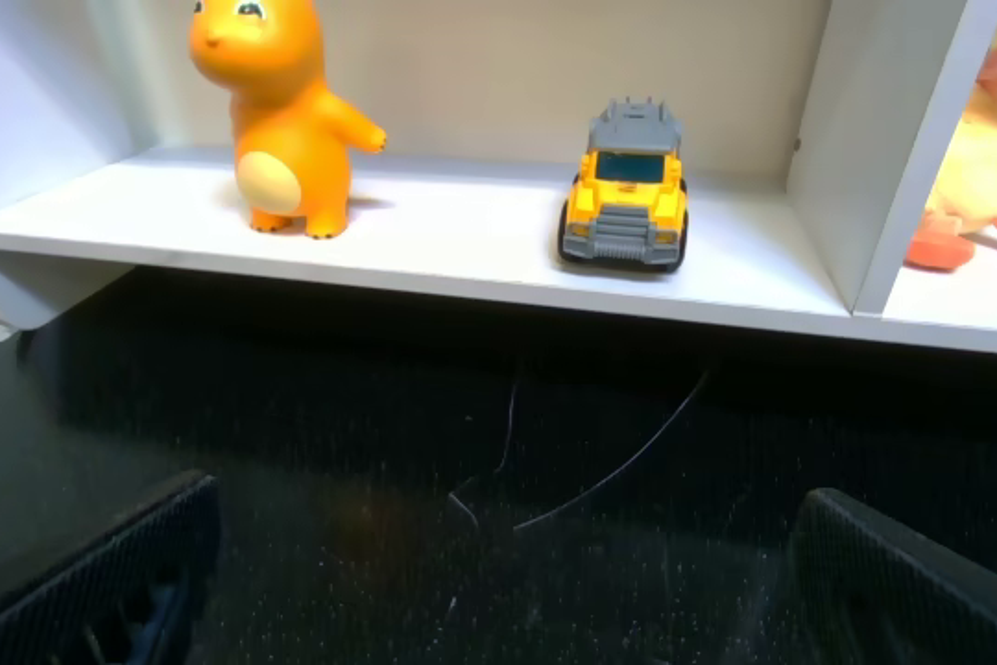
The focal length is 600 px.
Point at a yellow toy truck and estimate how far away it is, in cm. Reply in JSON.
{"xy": [626, 218], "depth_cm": 28.0}
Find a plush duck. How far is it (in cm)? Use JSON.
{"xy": [975, 196], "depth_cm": 29.9}
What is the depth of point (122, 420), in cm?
36.0
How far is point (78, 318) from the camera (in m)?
0.463
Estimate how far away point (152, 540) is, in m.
0.088
